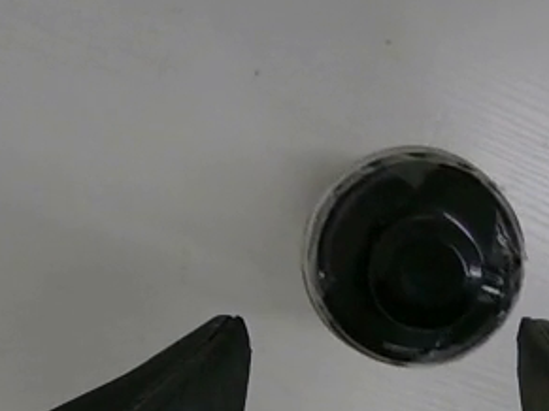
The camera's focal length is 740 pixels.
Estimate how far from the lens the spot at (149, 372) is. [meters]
Approximately 0.114 meters.
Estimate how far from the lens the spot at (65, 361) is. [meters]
Approximately 0.308 meters.
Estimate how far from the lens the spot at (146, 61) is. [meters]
Approximately 0.305 meters.
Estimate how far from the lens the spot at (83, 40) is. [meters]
Approximately 0.308 meters.
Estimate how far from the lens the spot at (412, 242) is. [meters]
Approximately 0.157 meters.
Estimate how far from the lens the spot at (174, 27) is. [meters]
Approximately 0.304 meters.
